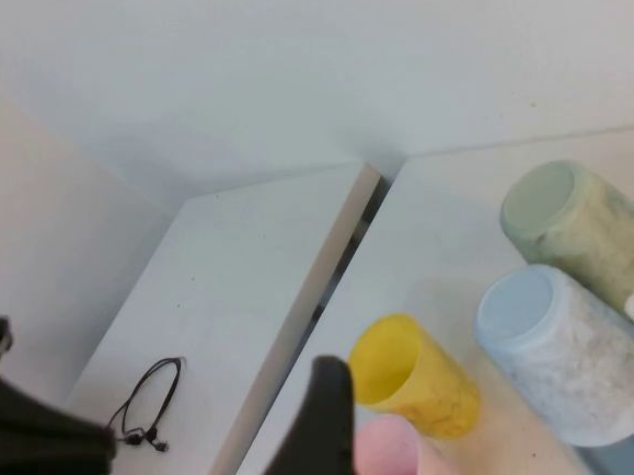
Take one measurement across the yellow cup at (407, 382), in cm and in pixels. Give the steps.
Real size ≈ 10.6 cm
Edge pixels: (361, 336), (460, 436)
Size in pixels = √((460 − 361)² + (436 − 336)²) = 141 px
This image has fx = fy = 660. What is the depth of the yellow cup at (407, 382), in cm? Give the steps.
Depth = focal length × real size / size in pixels = 660 × 10.6 / 141 = 49.6 cm
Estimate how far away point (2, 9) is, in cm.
103.8
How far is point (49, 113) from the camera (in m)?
1.415
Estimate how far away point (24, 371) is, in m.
1.492
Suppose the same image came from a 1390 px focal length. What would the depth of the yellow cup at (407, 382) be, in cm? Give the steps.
Depth = focal length × real size / size in pixels = 1390 × 10.6 / 141 = 104.5 cm
